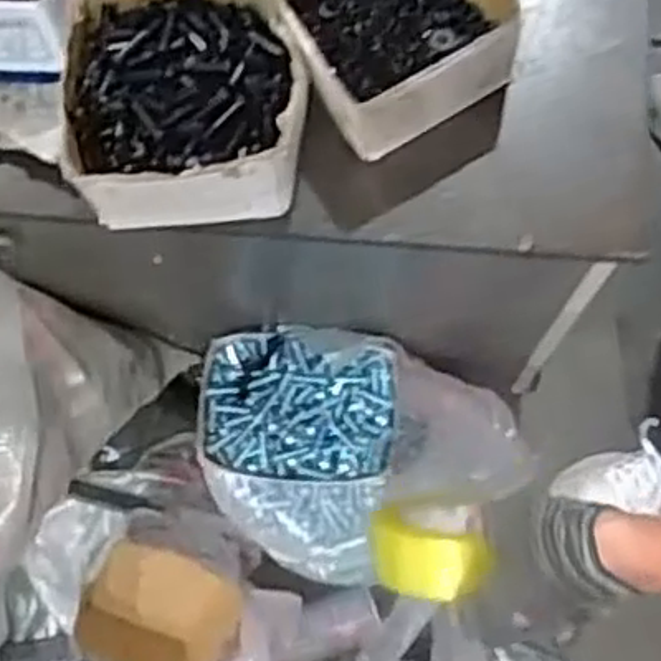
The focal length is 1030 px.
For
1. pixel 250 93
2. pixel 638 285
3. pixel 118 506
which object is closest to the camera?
pixel 250 93

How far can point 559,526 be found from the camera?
611 millimetres

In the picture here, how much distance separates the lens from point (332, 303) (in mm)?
955

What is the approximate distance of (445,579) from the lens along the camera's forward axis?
0.690m

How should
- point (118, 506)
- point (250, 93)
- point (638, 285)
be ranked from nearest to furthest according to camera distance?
point (250, 93), point (118, 506), point (638, 285)

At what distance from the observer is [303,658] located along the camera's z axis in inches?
46.18

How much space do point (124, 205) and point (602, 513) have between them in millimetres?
341

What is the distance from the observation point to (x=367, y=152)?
669 mm

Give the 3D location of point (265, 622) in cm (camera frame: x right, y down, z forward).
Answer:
(-6.7, 30.3, 109.7)

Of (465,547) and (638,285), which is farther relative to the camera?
(638,285)

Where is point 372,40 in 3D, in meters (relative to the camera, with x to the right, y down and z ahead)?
(0.029, -0.199, 0.691)

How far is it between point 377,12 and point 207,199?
187 millimetres

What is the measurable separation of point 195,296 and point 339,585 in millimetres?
371

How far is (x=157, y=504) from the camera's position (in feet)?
3.727

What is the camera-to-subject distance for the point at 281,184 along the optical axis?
2.139ft

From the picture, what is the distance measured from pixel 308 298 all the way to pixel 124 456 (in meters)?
0.350

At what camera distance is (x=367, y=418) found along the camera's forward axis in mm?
946

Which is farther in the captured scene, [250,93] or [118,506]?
[118,506]

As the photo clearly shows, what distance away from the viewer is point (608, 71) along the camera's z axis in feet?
4.152

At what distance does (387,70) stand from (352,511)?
45.5cm

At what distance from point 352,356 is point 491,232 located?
16.45 inches

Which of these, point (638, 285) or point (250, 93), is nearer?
point (250, 93)

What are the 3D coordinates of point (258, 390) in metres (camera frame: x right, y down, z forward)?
(-0.065, 0.054, 0.947)
